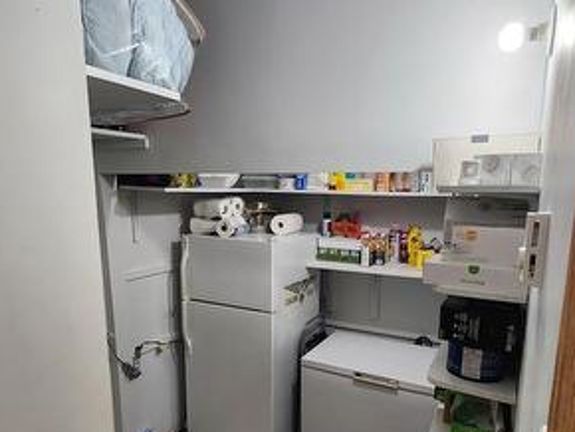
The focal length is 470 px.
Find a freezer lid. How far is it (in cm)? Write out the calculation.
Position in the image: (373, 359)
Edge pixels: (312, 349), (429, 367)
Apparent size = sqrt((429 - 312)^2 + (367 - 349)^2) = 118 px
True size: about 76.5 cm
Distance = focal length * true size / apparent size = 470 * 76.5 / 118 = 304.7 cm
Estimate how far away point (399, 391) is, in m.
2.783
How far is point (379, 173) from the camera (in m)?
2.968
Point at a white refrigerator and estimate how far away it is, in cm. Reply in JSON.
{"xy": [244, 345], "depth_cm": 311.9}
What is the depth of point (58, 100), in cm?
130.7
